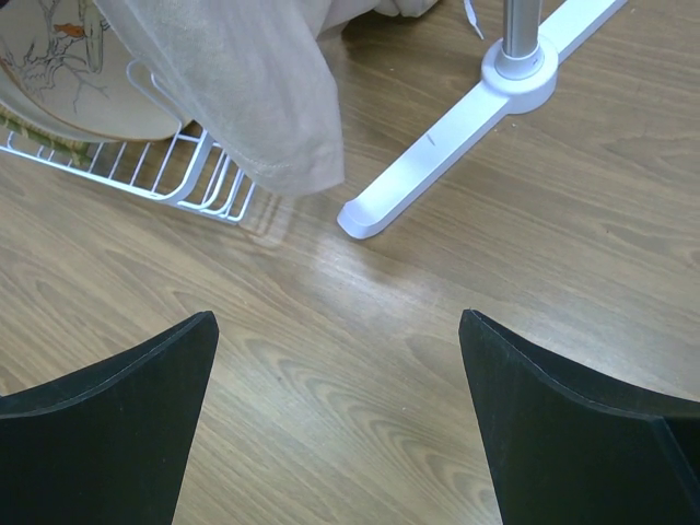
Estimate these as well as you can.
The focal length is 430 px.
### Is the bird-painted plate located at (61, 54) on the gripper's right or left side?
Options: right | left
left

### Is the beige garment located at (244, 66) on the gripper's right or left side?
Options: left | right
left

### Give me the depth of the beige garment located at (244, 66).
Options: 32.8 cm | 17.1 cm
17.1 cm

